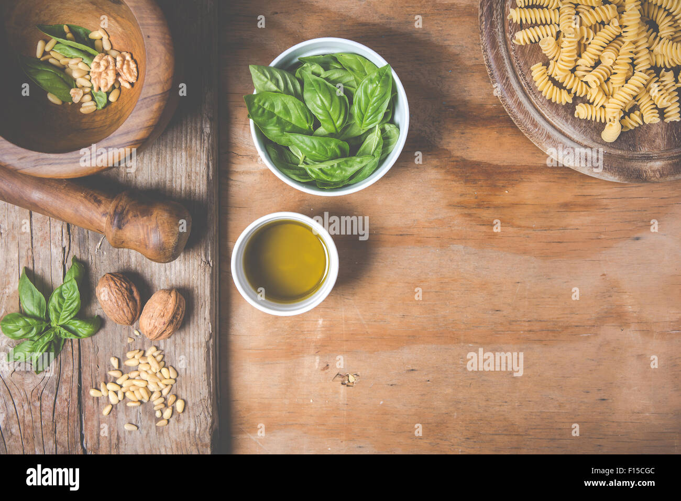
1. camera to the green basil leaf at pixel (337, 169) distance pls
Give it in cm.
34.3 cm
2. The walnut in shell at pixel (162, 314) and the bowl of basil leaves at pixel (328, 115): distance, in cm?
19.6 cm
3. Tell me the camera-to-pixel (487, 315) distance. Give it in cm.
41.2 cm
